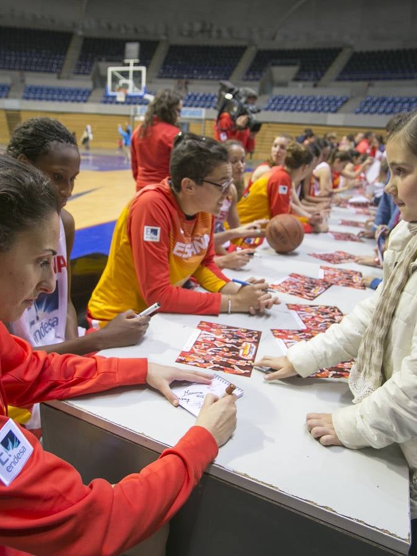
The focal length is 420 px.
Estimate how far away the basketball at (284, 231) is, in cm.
317.2
